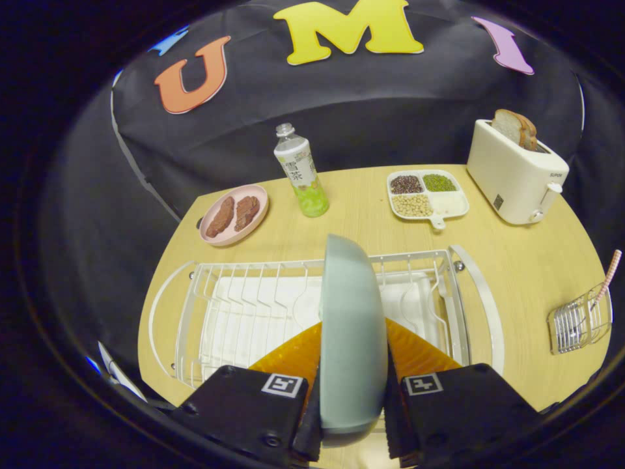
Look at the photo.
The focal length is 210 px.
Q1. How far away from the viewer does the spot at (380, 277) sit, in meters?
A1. 0.287 meters

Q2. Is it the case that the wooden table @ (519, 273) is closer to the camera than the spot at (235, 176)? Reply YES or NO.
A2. YES

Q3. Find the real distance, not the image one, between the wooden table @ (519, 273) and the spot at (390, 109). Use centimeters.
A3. 53.8 centimeters

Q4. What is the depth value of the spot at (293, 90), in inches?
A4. 16.8 inches

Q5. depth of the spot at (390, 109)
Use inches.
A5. 17.2 inches

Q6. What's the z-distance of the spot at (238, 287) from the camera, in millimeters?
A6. 353 millimeters

